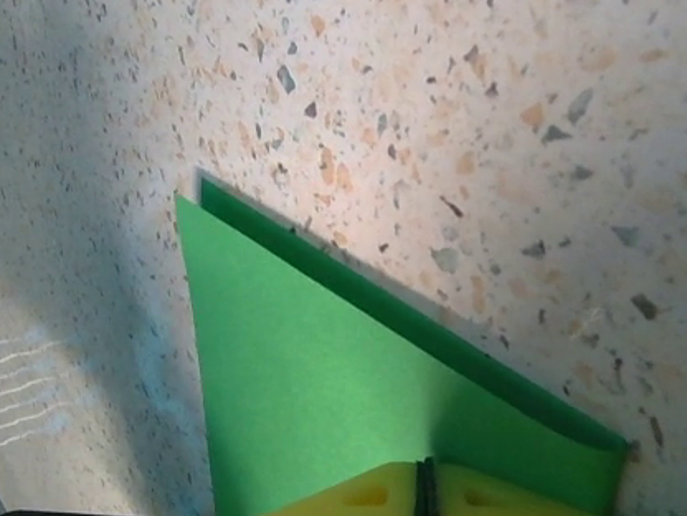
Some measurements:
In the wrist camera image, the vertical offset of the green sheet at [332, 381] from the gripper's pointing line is 0.4 cm up.
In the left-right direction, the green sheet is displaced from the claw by 1.6 cm to the left.
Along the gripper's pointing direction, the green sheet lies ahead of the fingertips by 2.1 cm.
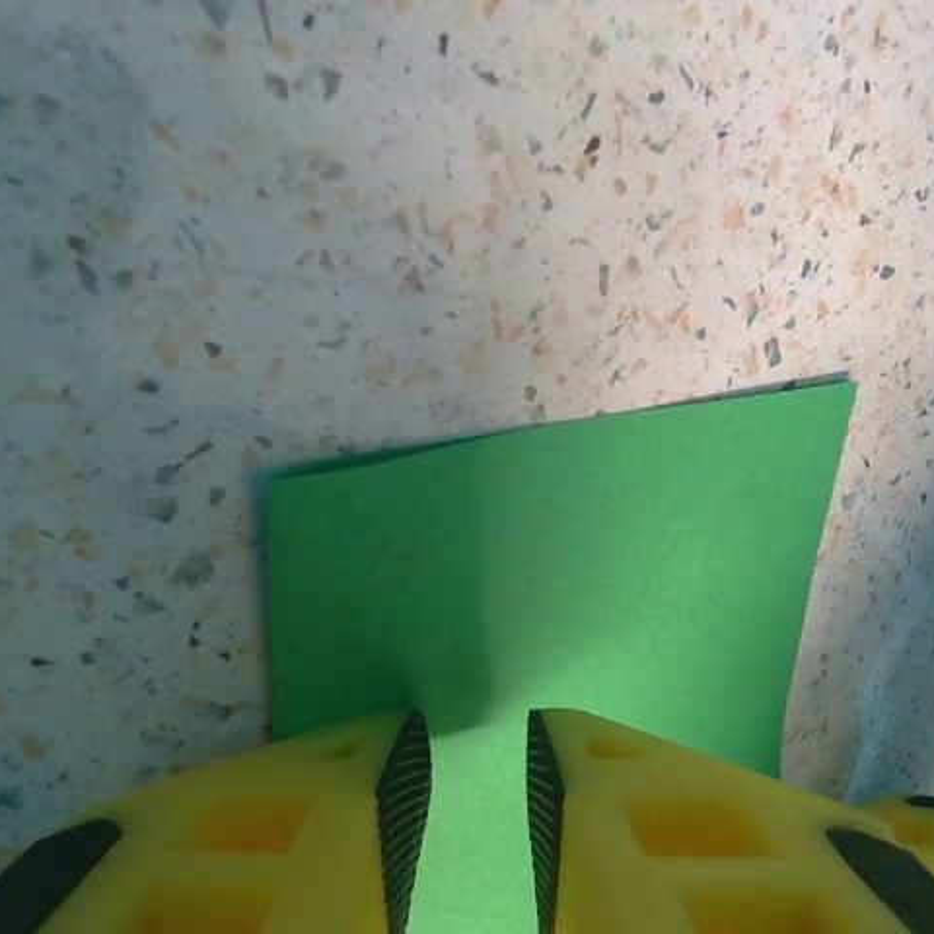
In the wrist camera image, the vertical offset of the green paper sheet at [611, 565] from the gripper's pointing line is 1.4 cm up.
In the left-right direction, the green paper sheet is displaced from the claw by 1.9 cm to the right.
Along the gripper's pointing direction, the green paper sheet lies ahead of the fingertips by 1.9 cm.
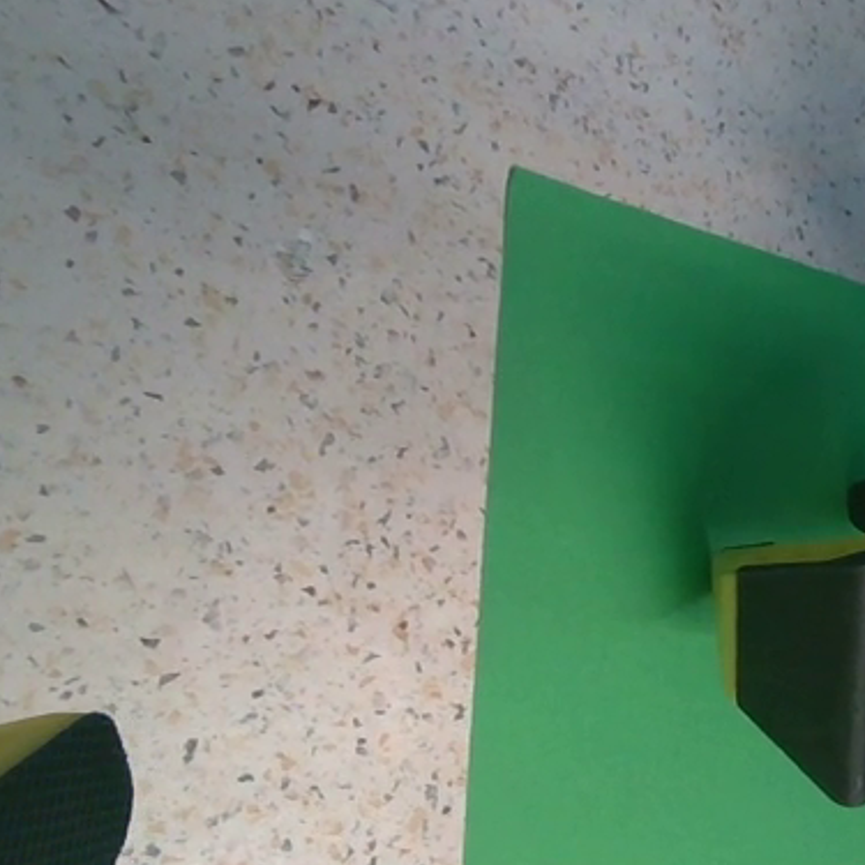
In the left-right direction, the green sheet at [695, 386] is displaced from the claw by 3.9 cm to the right.
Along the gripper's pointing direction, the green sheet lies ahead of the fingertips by 16.2 cm.
